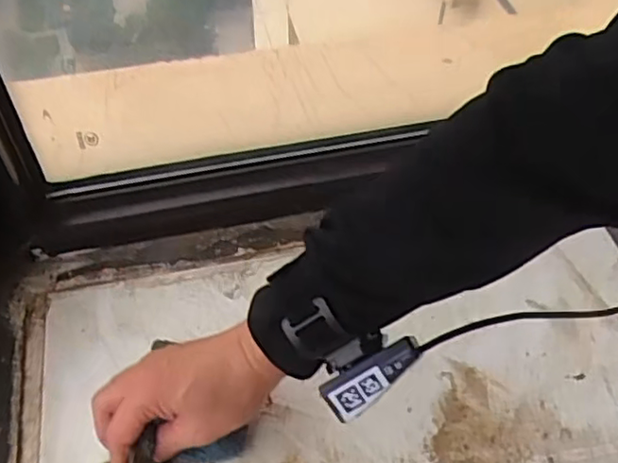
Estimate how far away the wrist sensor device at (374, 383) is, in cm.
42.5
